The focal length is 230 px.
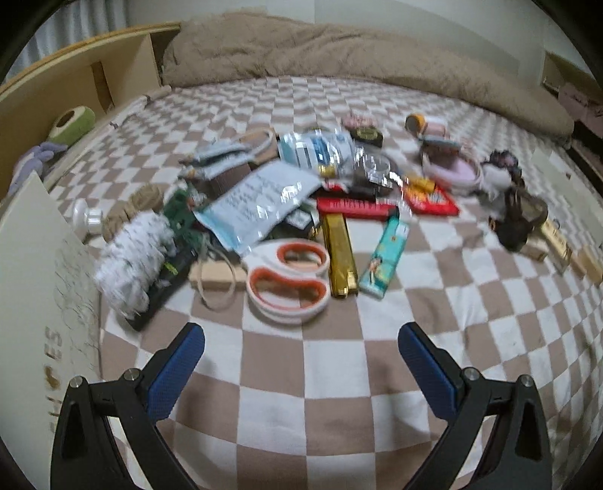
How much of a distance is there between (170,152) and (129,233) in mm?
240

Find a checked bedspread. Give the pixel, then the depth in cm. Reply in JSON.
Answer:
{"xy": [338, 377], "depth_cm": 12.7}

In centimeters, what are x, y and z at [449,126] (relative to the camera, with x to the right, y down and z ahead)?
(33.2, -29.2, 37.0)

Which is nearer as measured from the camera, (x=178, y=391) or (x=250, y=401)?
(x=178, y=391)

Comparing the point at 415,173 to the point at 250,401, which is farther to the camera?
the point at 415,173

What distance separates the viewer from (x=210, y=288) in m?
0.163

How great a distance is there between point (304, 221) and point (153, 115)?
0.534 m

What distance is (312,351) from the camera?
13.9 centimetres

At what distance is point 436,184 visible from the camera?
240 millimetres

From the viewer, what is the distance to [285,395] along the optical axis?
0.121 meters

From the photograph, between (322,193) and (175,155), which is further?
(175,155)

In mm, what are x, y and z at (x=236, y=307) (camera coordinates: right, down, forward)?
(-45, 34, 157)

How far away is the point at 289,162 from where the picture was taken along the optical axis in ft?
0.797

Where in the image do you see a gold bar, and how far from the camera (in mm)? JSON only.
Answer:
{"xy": [340, 257], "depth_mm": 178}

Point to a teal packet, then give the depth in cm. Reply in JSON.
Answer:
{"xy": [384, 257], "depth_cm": 17.5}

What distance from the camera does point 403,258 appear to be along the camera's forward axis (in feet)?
0.596

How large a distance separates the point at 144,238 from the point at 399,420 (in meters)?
0.205

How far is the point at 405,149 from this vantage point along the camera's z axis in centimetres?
29.1

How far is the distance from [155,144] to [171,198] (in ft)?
0.796

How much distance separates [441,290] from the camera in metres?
0.160
